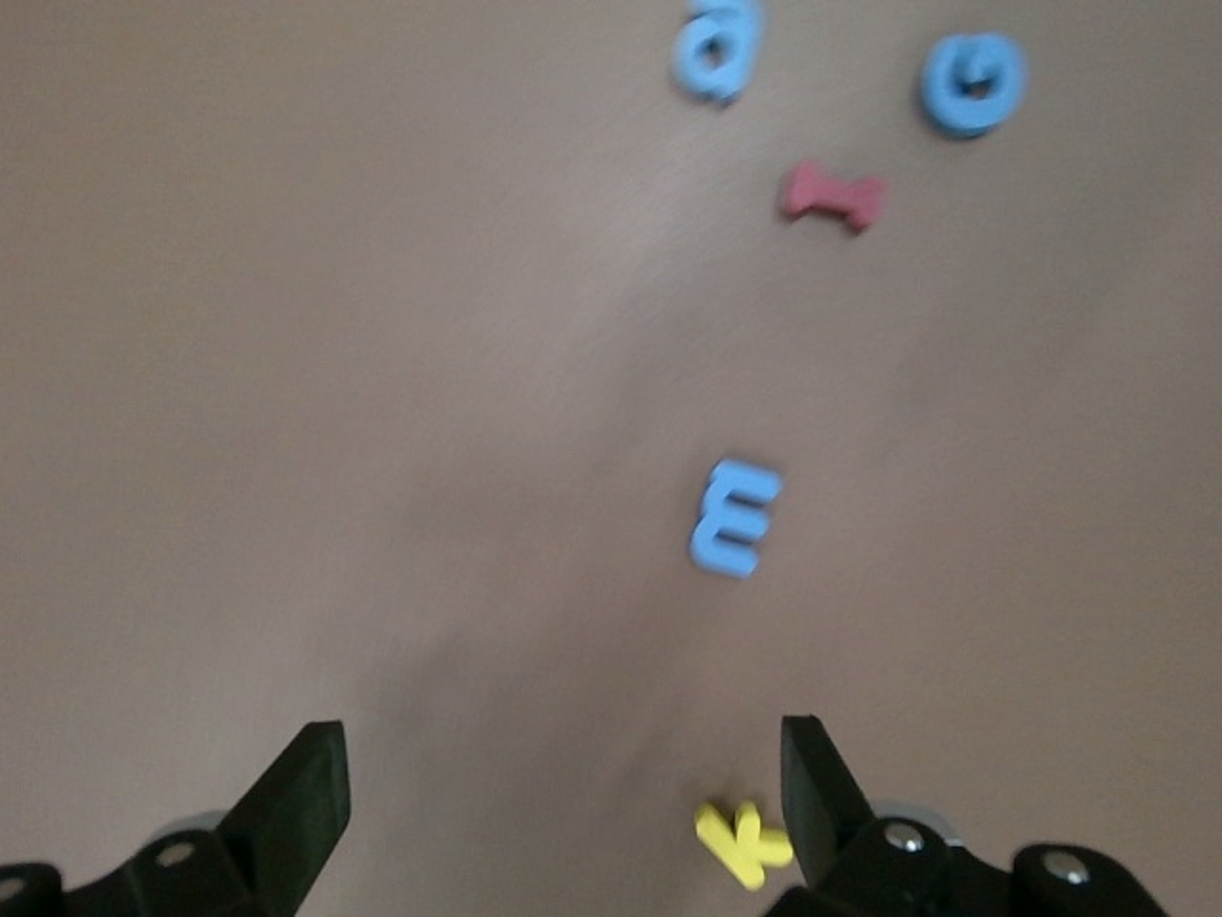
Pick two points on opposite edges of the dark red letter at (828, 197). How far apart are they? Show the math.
True size ~ 3.4 cm
Edge pixels: (782, 187), (880, 210)
Size in pixels = sqrt((880 - 782)**2 + (210 - 187)**2) = 101 px
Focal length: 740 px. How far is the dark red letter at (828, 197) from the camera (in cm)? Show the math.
Depth = focal length * true size / size in pixels = 740 * 3.4 / 101 = 24.9 cm
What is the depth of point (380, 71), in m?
0.250
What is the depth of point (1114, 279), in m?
0.260
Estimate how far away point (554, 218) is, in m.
0.255
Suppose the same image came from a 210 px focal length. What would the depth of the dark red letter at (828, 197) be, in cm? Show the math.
Depth = focal length * true size / size in pixels = 210 * 3.4 / 101 = 7.1 cm
